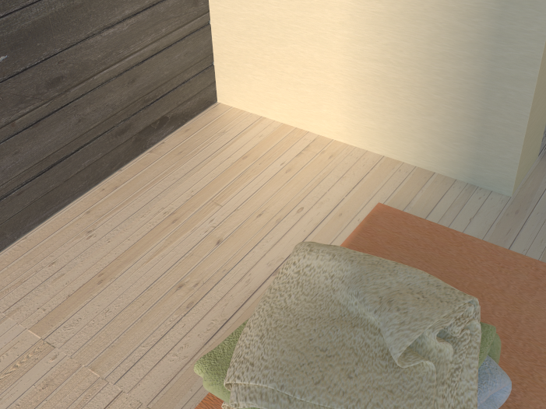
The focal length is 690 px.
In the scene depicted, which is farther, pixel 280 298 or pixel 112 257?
pixel 112 257

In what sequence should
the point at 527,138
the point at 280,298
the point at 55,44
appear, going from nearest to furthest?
1. the point at 280,298
2. the point at 55,44
3. the point at 527,138

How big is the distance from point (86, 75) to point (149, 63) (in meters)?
0.21

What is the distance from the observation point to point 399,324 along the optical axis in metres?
1.07

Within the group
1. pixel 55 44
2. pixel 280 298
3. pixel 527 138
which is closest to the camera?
pixel 280 298

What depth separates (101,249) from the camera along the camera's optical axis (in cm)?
154

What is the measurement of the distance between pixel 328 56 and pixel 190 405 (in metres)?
0.93

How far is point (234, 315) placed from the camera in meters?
1.37

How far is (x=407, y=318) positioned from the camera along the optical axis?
107 cm

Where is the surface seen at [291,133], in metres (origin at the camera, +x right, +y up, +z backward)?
(0.05, 0.20, -1.90)

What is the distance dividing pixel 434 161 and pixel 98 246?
834 mm

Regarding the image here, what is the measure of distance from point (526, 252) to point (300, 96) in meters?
0.71

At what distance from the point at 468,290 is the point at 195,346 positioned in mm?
555

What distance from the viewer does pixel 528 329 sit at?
133 cm

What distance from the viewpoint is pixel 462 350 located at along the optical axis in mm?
1079

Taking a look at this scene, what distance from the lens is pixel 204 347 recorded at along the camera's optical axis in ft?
4.30

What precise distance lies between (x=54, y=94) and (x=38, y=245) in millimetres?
344

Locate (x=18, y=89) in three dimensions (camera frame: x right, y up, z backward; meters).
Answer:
(-0.54, 0.24, -1.43)

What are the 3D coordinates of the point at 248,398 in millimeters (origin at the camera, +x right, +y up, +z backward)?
(-37, -287, -1032)

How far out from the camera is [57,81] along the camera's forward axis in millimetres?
1507

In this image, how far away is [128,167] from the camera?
1.79m

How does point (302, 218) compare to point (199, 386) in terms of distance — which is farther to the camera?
point (302, 218)

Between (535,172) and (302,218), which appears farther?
(535,172)
